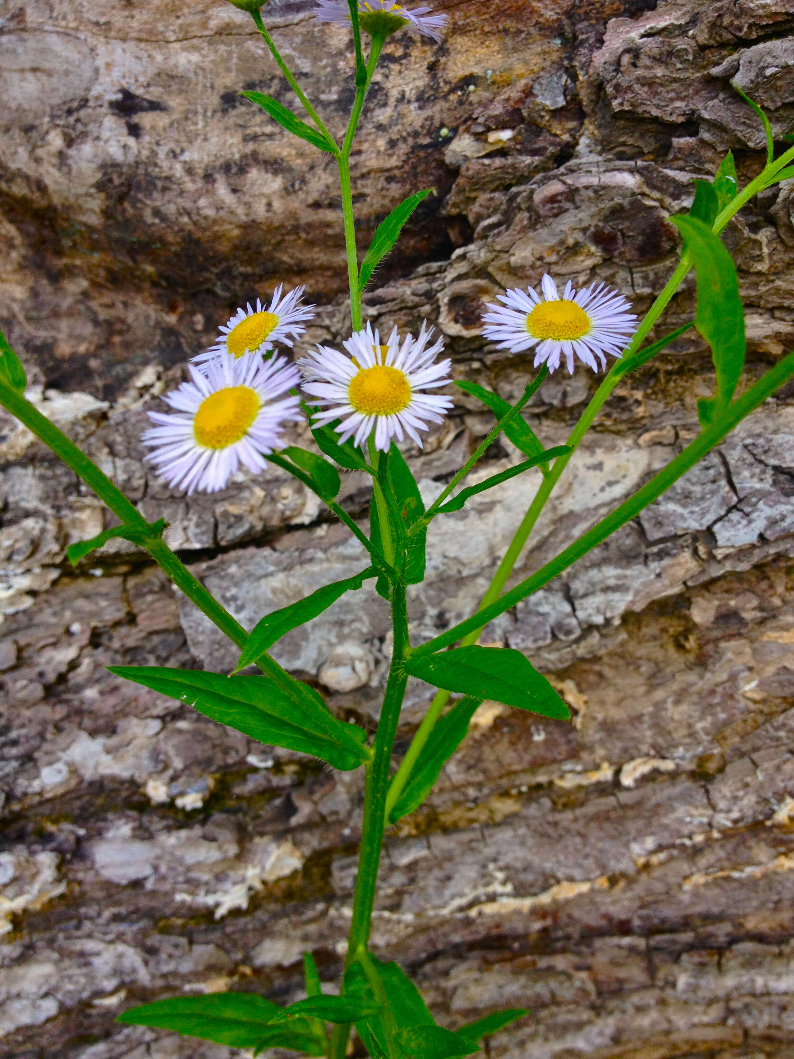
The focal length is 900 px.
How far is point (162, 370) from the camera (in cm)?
15.7
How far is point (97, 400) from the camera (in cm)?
15.5
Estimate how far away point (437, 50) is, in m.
0.145
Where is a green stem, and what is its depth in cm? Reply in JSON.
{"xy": [379, 783], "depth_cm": 11.4}
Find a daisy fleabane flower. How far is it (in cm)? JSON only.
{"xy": [221, 421], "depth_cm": 8.9}
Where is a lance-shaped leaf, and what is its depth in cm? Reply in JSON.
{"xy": [260, 711], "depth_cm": 11.0}
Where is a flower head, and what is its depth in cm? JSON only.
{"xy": [562, 324], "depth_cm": 10.7}
